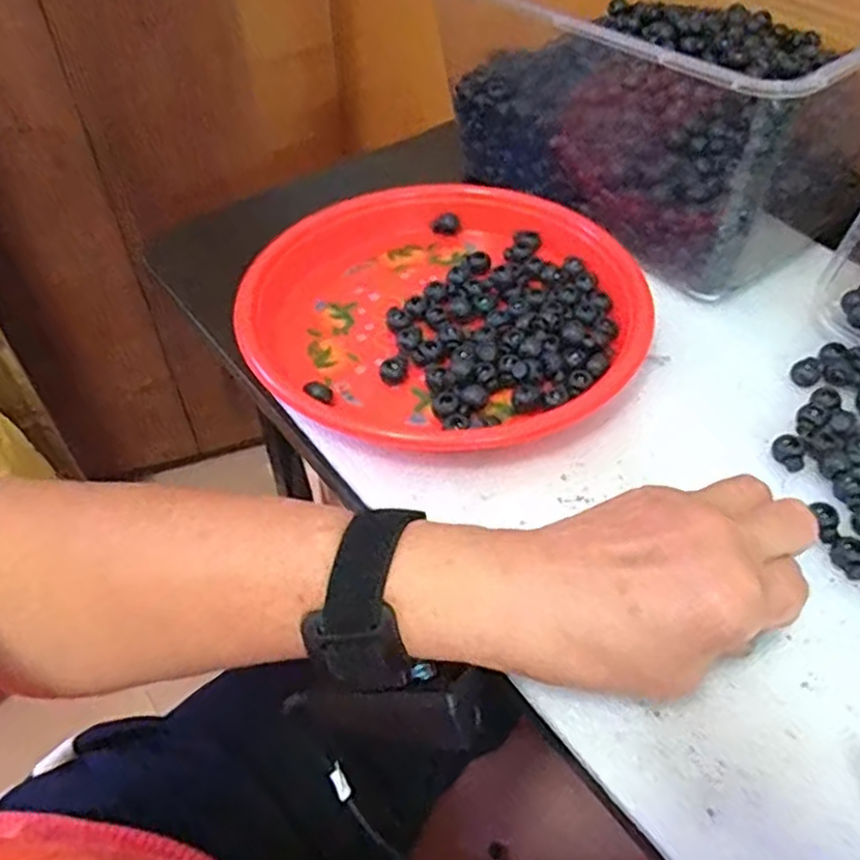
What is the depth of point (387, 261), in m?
0.440
